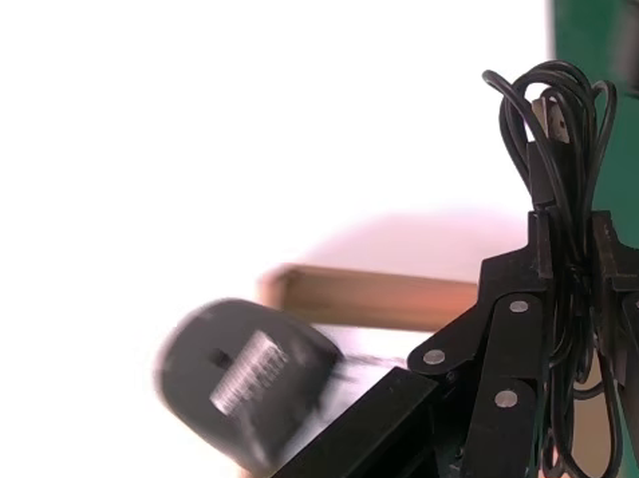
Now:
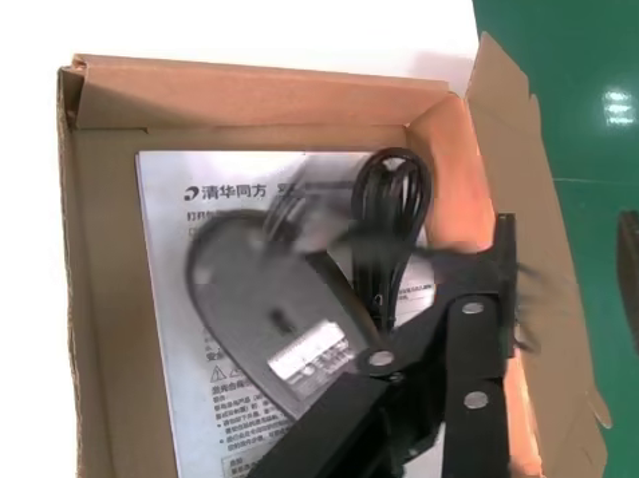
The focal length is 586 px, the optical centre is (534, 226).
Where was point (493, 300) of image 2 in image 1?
on the gripper
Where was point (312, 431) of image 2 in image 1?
on the gripper
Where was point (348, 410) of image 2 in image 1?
on the gripper
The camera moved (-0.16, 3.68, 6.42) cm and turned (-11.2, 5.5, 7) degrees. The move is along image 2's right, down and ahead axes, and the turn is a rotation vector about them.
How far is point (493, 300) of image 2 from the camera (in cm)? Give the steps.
Same point in image 1: it moves with the camera, so can't triangulate
Estimated depth ≈ 11.2 cm
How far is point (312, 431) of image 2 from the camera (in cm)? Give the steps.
Same point in image 1: it moves with the camera, so can't triangulate
Estimated depth ≈ 8.0 cm
